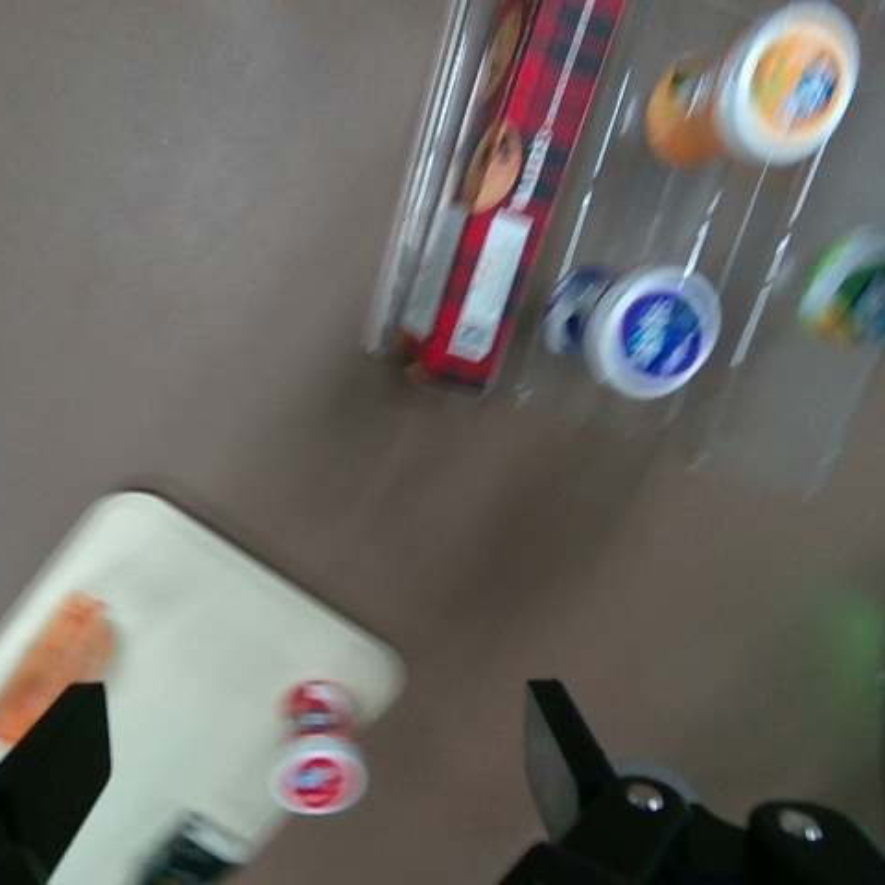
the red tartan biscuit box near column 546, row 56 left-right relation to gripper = right
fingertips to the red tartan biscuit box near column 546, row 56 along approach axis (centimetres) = 21.2
